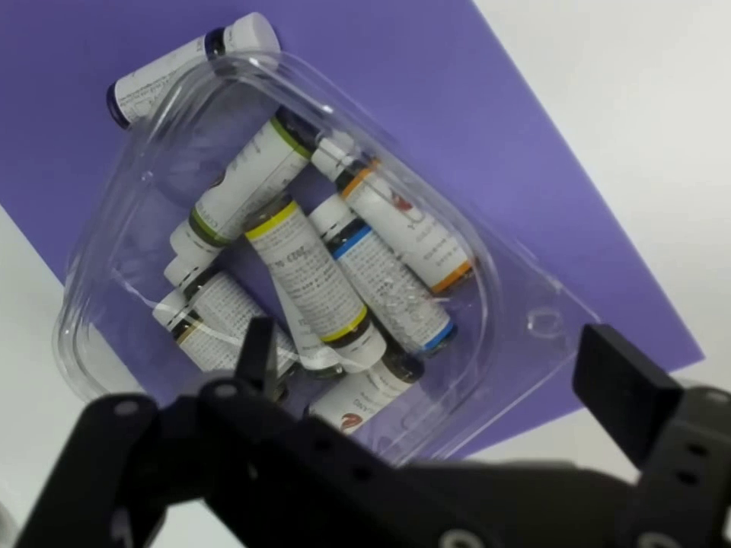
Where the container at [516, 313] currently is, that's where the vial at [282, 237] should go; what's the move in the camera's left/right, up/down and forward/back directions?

right by 0.078 meters, down by 0.027 meters and back by 0.036 meters

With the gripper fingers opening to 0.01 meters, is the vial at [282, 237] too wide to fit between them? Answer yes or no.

yes

